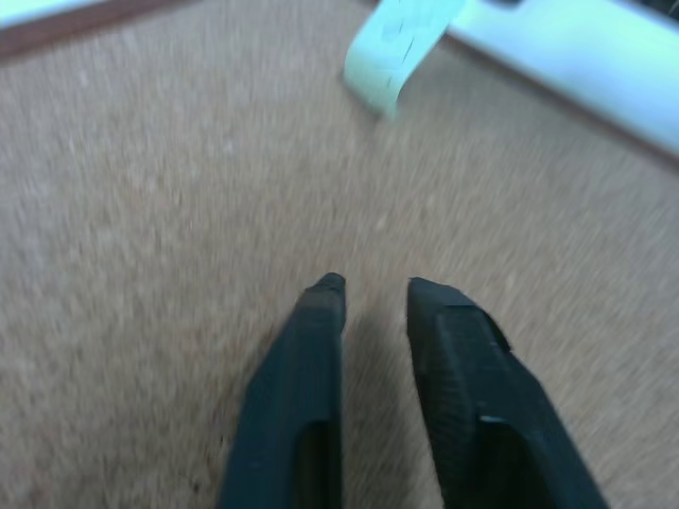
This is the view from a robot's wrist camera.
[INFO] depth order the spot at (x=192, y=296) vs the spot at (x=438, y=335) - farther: The spot at (x=192, y=296).
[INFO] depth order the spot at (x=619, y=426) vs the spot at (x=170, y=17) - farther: The spot at (x=170, y=17).
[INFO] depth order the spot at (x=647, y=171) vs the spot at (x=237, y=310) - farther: The spot at (x=647, y=171).
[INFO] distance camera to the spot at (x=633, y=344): 14.3 centimeters.
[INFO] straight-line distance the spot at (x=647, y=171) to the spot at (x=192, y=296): 23.5 centimeters.
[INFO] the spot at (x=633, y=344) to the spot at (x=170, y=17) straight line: 23.3 centimeters.
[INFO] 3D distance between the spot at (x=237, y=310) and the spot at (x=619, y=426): 11.7 centimeters.
